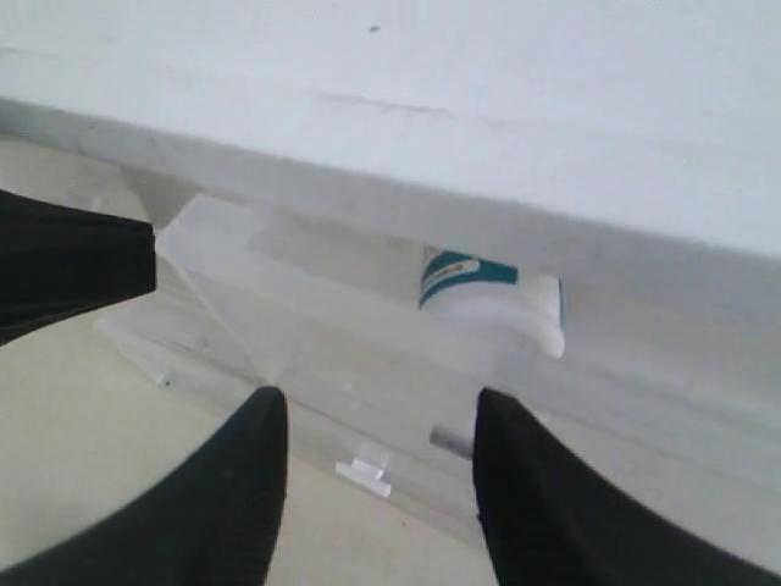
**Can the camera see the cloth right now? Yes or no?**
no

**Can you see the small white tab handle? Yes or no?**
yes

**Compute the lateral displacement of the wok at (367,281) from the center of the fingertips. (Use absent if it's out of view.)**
absent

